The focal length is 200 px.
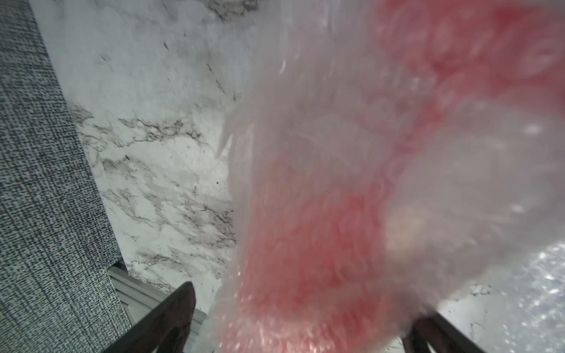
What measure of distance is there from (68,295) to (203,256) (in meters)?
0.274

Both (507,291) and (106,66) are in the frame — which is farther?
(106,66)

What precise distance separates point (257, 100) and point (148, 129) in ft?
0.396

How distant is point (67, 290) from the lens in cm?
30.5

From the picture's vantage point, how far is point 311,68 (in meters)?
0.113

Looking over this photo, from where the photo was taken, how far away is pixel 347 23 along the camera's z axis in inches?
3.90

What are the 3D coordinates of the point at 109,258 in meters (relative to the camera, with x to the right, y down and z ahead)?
(-0.313, 0.128, 0.342)

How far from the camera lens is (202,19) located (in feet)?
0.427

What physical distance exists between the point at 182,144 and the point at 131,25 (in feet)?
0.290

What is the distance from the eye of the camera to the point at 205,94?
0.149m

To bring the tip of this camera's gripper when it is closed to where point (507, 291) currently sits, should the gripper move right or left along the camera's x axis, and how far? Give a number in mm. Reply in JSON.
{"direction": "right", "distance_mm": 136}

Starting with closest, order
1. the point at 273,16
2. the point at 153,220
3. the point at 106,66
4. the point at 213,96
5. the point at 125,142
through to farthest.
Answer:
the point at 273,16
the point at 213,96
the point at 106,66
the point at 125,142
the point at 153,220

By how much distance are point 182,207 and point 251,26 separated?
6.69 inches

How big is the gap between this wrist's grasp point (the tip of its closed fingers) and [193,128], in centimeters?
13.9

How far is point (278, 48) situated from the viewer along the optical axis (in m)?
0.119

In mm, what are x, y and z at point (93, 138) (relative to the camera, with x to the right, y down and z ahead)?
(-219, -44, 220)

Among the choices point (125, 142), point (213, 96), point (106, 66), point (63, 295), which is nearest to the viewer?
point (213, 96)

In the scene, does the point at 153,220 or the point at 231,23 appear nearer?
the point at 231,23

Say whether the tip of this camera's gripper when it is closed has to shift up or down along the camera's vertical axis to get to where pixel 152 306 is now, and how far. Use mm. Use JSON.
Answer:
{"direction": "down", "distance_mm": 145}

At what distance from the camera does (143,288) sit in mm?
317

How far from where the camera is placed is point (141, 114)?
180mm

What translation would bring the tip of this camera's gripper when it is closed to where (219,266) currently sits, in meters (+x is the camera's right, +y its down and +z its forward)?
(-0.078, 0.041, 0.127)

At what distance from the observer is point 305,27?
10.9 centimetres

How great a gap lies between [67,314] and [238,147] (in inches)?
16.23

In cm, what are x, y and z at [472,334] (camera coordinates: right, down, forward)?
(13.2, 10.4, 14.1)

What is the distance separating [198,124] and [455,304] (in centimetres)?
22.8

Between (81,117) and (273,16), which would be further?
(81,117)
